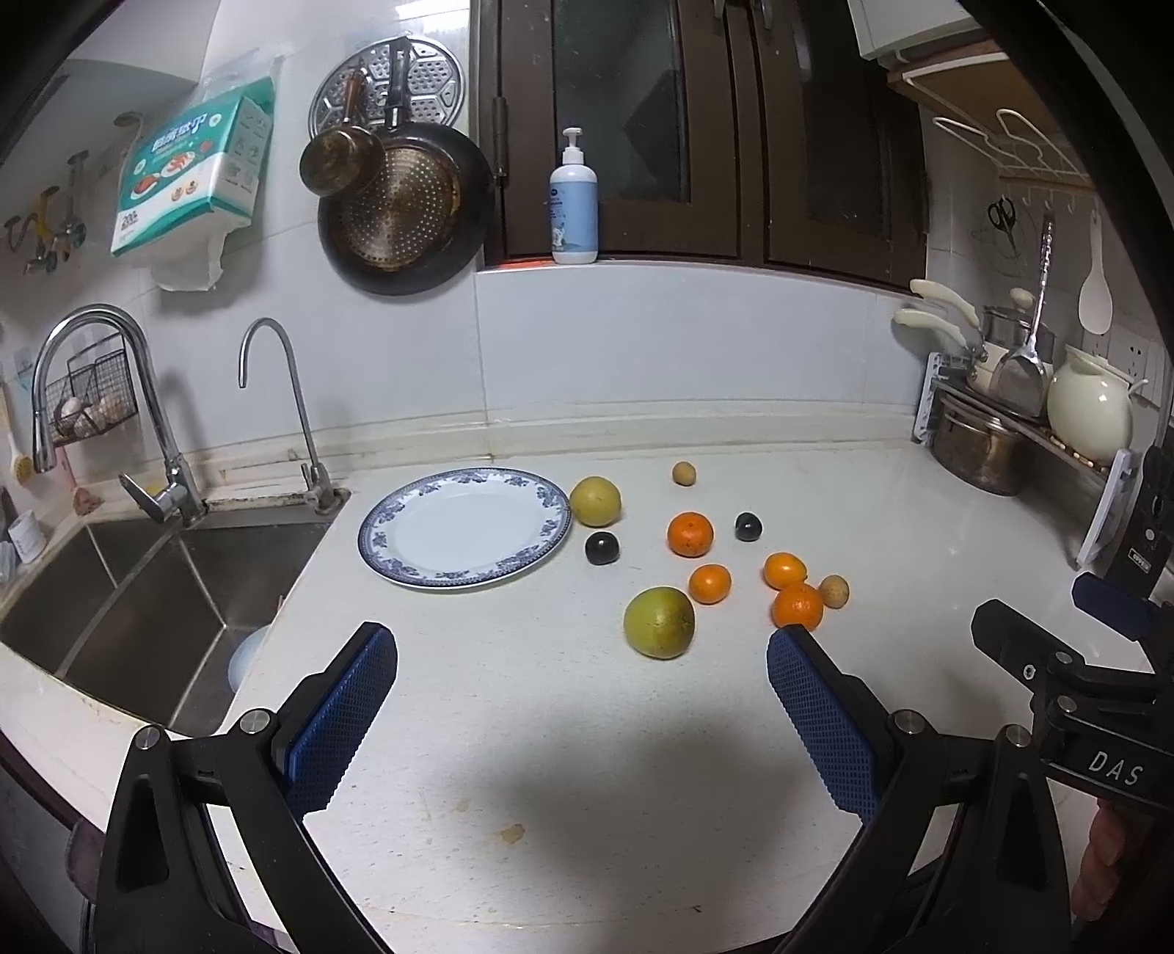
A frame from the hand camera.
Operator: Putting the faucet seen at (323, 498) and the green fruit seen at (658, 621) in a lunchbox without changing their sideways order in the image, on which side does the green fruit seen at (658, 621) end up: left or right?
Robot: right
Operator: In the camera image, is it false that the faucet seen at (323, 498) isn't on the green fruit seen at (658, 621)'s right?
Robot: no
